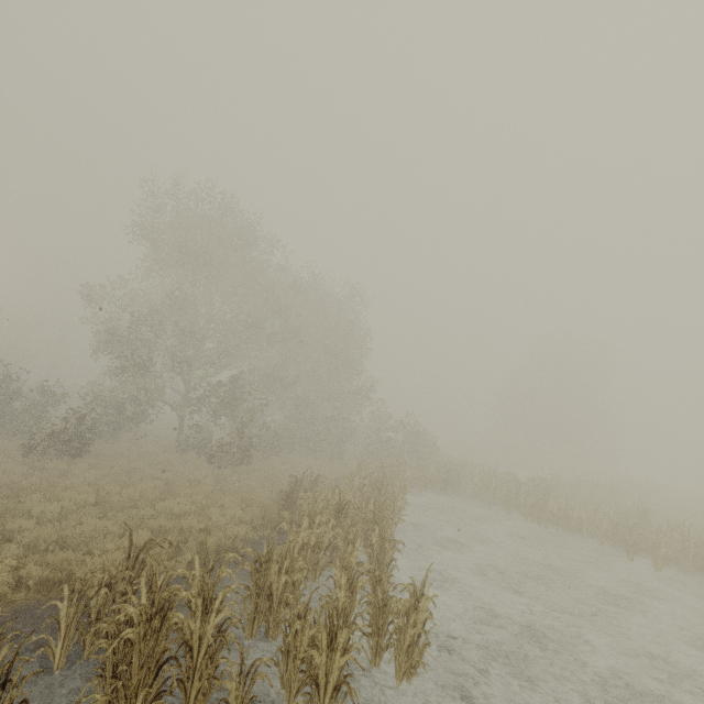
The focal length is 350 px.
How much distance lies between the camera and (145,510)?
10891 millimetres

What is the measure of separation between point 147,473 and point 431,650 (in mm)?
13779

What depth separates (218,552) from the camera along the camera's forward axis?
9.70 m

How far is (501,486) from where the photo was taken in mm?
21812

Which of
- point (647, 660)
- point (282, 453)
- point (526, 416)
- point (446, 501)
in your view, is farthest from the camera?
point (526, 416)

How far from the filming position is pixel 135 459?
18000 mm

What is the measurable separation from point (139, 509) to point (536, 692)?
11.6 meters

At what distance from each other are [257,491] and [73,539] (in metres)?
7.01

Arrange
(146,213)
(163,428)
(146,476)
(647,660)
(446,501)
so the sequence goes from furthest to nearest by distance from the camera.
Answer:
(163,428) → (146,213) → (446,501) → (146,476) → (647,660)

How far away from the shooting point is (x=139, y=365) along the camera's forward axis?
61.3 feet

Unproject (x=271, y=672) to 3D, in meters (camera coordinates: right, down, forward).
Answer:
(-1.34, 5.31, 5.83)

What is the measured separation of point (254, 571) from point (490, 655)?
5.09 m

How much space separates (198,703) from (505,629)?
6757mm

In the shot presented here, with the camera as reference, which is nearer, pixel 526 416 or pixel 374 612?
pixel 374 612

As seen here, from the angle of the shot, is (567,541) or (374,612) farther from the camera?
(567,541)

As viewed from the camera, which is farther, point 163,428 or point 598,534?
point 163,428

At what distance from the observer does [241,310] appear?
26594mm

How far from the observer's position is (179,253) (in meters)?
20.8

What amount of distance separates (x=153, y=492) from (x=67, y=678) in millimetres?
7807

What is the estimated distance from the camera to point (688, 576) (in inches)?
519

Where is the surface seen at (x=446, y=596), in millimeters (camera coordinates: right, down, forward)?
(2476, 6443, 9266)

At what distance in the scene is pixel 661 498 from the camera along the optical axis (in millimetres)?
29875
